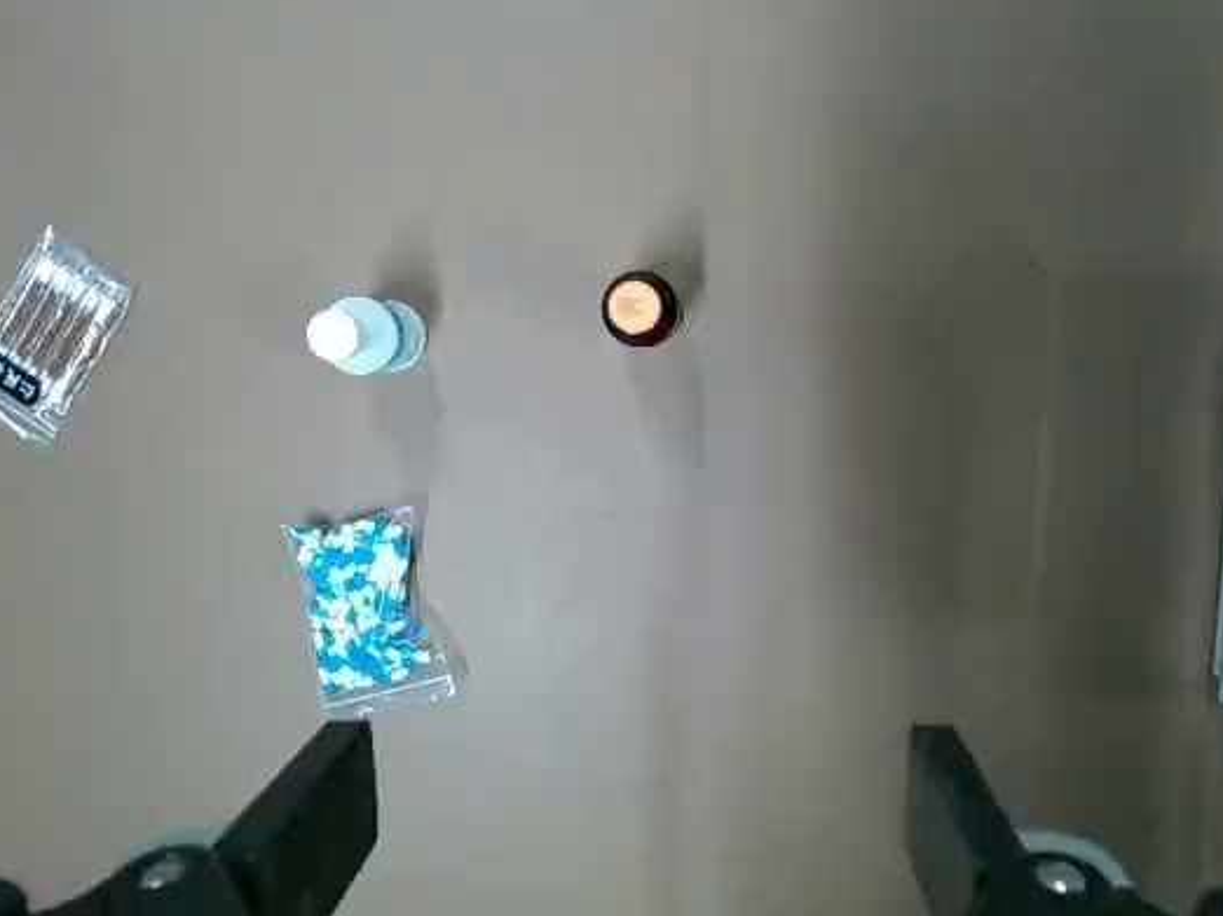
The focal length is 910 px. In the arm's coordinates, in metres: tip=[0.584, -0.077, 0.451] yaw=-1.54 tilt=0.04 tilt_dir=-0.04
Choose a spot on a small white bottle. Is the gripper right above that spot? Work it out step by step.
Small white bottle: pixel (359, 336)
Going straight down, the gripper lands at: (692, 463)
Offset right in the image ≈ -0.188 m
Offset up in the image ≈ 0.082 m
Image right, in the arm's axes = (cos(yaw), sin(yaw)) = (cos(-1.54), sin(-1.54)) = (0.031, -1.000)
Image up, in the arm's axes = (-sin(yaw), cos(yaw)) = (1.000, 0.031)
Move = offset right · image right + offset up · image up = -0.188 · (0.031, -1.000) + 0.082 · (1.000, 0.031) = (0.076, 0.191) m
New position = tip + move = (0.584, -0.077) + (0.076, 0.191) = (0.660, 0.114) m
Distance to move = √(0.076² + 0.191²) = 0.206 m
Lined up (within 0.02 m)? 0.206 ≥ 0.02, so no
